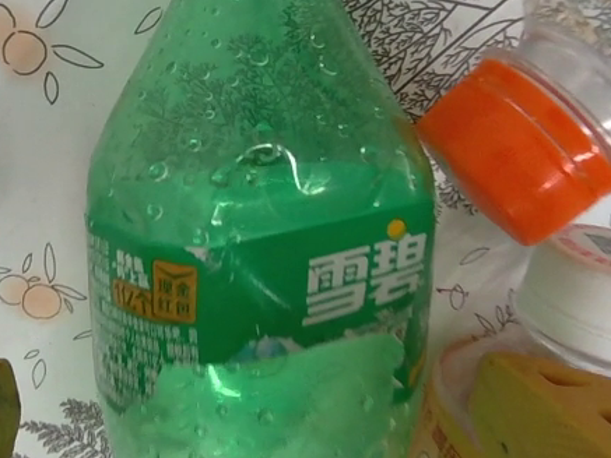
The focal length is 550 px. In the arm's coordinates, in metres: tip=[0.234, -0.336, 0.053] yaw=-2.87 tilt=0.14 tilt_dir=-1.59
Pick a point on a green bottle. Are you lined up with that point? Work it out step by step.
Green bottle: at (260, 264)
Where the gripper would land: (244, 383)
Gap right in the picture ≈ 0.003 m
Gap up in the picture ≈ 0.028 m
Picture right, in the arm's axes = (cos(yaw), sin(yaw)) = (cos(-2.87), sin(-2.87)) = (-0.963, -0.268)
Picture up, in the arm's axes = (-sin(yaw), cos(yaw)) = (0.268, -0.963)
Move = gap right × picture right + gap up × picture up = 0.003 × (-0.963, -0.268) + 0.028 × (0.268, -0.963) = (0.005, -0.028) m
Target = tip + move = (0.234, -0.336) + (0.005, -0.028) = (0.239, -0.364) m
Length of the move = √(0.005² + (-0.028)²) = 0.028 m
Lined up (within 0.02 m)? 0.028 ≥ 0.02, so no
